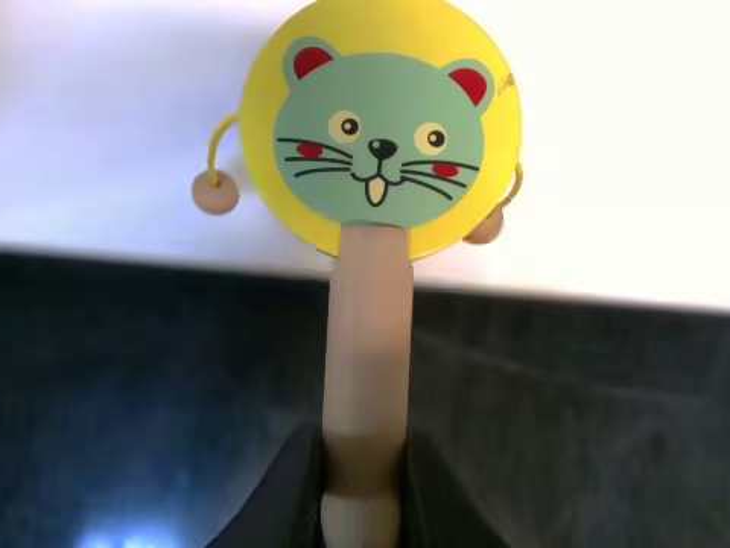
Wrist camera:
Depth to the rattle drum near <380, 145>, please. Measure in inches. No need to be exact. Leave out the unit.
3
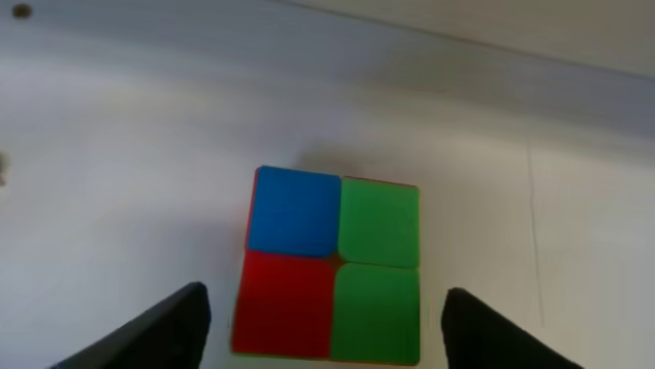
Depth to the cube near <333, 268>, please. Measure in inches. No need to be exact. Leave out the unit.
4
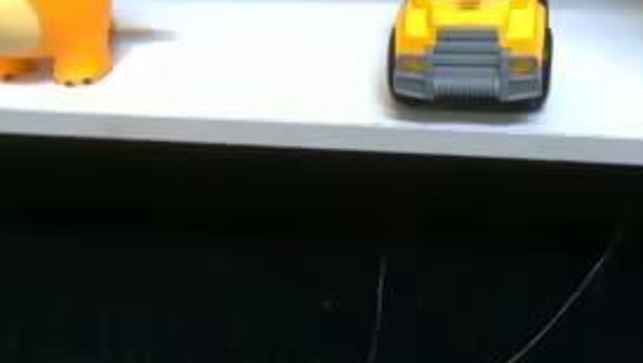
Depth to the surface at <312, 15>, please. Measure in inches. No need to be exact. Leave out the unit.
16
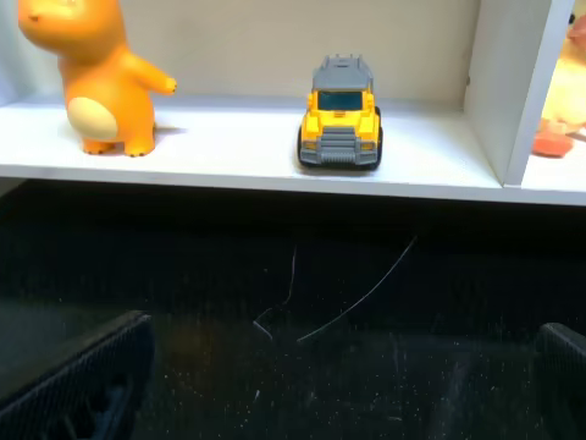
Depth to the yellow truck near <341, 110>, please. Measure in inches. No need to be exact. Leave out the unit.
11
